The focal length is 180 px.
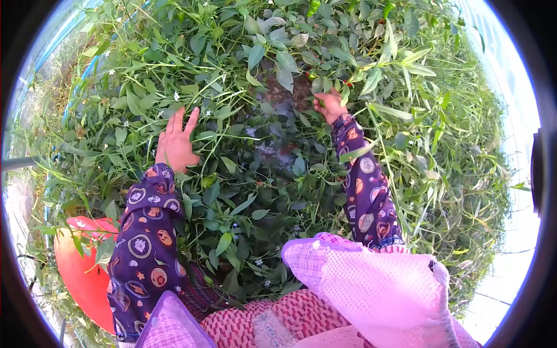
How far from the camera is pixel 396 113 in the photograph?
0.295m

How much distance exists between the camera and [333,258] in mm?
143

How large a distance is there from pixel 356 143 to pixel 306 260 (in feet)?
0.942

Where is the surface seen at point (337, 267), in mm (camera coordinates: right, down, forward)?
(56, 83, 134)

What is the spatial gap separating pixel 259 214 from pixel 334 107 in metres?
0.308

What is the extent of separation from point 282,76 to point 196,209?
0.306m

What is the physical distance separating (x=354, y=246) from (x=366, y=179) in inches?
9.31

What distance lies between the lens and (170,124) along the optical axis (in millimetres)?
344

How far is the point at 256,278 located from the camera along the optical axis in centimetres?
41.7

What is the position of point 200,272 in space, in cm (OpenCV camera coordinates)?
(-14.2, 19.5, 28.8)

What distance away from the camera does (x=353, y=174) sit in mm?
332

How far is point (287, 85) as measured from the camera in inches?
12.63

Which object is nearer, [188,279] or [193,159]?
[188,279]

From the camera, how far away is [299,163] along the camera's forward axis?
1.259ft

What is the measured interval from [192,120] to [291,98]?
43.3cm

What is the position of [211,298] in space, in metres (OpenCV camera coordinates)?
(-0.121, 0.247, 0.270)

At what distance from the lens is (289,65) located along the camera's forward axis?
299 millimetres

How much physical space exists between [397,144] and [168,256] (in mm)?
485

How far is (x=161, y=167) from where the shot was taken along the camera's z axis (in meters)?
0.266
